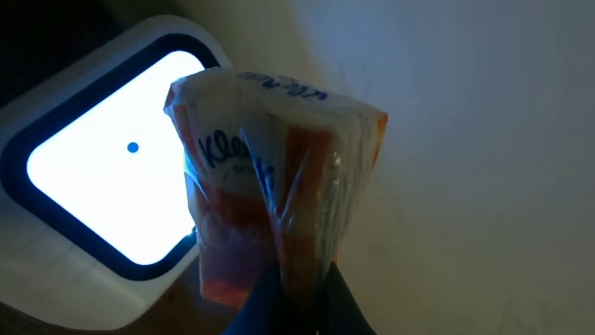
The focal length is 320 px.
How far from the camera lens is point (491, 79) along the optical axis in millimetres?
138

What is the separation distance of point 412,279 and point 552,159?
0.486 ft

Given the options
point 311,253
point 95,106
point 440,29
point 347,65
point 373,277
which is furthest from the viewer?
point 373,277

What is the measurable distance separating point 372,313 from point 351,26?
288 millimetres

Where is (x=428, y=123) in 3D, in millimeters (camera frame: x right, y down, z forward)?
(68, -23, 164)

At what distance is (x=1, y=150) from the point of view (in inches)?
3.66

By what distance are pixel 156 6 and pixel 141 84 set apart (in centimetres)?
9.2

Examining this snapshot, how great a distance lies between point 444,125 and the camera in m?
0.161

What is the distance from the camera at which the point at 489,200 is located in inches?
7.12

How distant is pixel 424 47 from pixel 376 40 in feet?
0.071

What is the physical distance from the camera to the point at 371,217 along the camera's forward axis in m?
0.231

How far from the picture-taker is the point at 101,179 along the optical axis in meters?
0.112

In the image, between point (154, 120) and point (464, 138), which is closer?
point (154, 120)

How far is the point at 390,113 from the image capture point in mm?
169

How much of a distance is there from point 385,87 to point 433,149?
0.045m

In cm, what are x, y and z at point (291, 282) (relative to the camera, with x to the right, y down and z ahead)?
(-0.1, 2.7, 7.4)

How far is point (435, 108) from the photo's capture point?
15.8cm

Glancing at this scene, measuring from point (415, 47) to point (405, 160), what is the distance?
6.7 centimetres

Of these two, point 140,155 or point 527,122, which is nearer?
point 140,155

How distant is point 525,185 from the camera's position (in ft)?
0.543

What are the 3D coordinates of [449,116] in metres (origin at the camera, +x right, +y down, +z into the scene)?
(0.076, -0.026, 0.158)

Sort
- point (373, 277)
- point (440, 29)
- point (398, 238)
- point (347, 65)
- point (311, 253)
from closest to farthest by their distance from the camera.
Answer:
point (311, 253) → point (440, 29) → point (347, 65) → point (398, 238) → point (373, 277)

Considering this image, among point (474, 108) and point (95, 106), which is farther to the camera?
point (474, 108)
